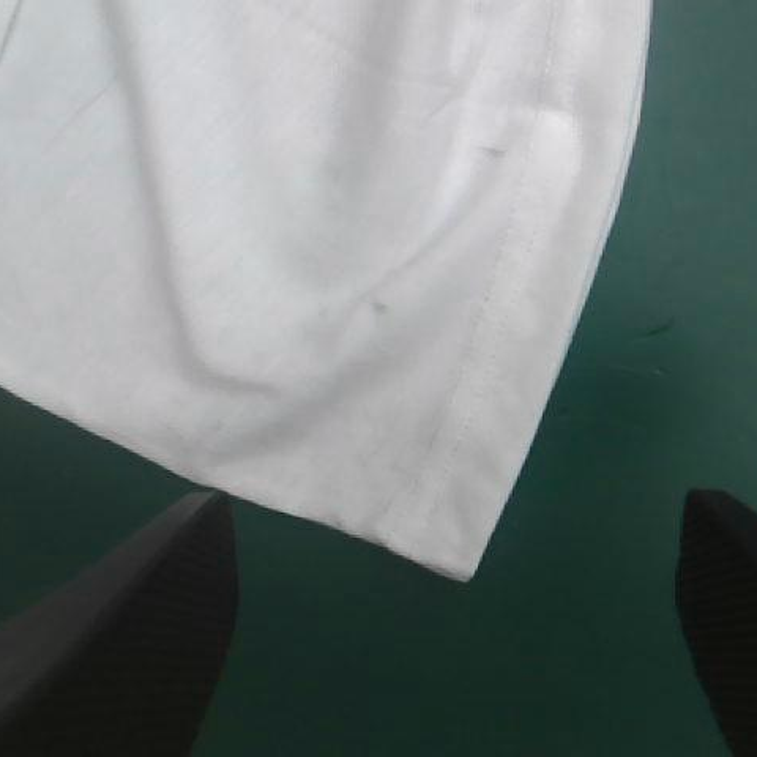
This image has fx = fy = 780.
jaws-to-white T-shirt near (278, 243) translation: Left 4.5 cm, then up 2.5 cm, then forward 9.7 cm.
